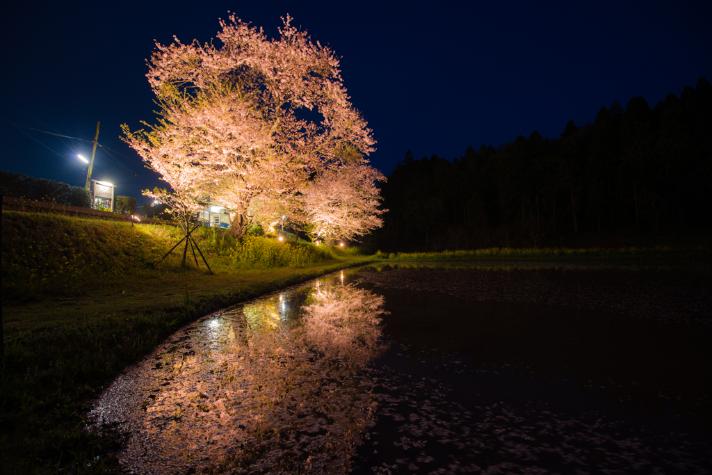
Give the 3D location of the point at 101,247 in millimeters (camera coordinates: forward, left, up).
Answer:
(11211, 8924, -365)

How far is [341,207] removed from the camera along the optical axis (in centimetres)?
2944

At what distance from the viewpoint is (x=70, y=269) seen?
9039 millimetres

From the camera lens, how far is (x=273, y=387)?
314 centimetres

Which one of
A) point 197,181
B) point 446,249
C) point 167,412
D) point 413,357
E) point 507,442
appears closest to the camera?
point 507,442

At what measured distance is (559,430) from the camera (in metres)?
2.35

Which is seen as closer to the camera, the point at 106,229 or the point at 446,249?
the point at 106,229

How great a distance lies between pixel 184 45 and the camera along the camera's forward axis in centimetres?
1639

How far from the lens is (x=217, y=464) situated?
2.01 metres

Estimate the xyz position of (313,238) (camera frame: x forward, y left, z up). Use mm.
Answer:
(29688, 3901, -129)

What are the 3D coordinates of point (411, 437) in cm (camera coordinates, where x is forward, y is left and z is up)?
(228, -39, -143)

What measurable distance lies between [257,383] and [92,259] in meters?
10.3

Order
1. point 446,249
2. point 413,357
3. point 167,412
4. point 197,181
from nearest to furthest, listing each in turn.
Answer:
point 167,412, point 413,357, point 197,181, point 446,249

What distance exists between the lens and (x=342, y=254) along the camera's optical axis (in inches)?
1249

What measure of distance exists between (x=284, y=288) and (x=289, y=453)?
8430 mm

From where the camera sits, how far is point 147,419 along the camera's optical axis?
2.62 meters

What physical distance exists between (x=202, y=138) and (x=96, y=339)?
45.9ft

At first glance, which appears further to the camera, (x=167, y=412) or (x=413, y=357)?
(x=413, y=357)

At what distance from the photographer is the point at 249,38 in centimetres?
1706

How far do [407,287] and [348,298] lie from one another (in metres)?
2.79

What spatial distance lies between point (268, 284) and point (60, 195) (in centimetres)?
1711

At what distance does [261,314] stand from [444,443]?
16.5ft
